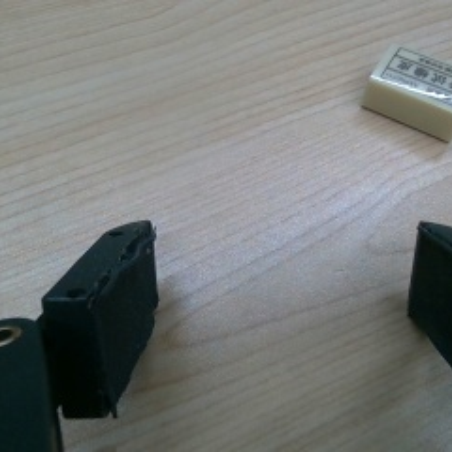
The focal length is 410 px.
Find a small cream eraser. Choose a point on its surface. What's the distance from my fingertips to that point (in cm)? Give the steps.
Where the fingertips would meet: at (279, 253), depth ~ 11.4 cm
Small cream eraser: at (422, 89), depth ~ 12.7 cm
Forward = object depth - fingertip depth = 12.7 - 11.4 = 1.3 cm
Right of the fingertips ~ 4.6 cm
Down from the fingertips ~ -5.0 cm
Total distance = sqrt(forward**2 + right**2 + down**2) = sqrt(1.3**2 + 4.6**2 + (-5.0)**2) = 6.9 cm
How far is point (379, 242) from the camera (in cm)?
11.6
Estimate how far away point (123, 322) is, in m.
0.073
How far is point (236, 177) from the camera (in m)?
0.127
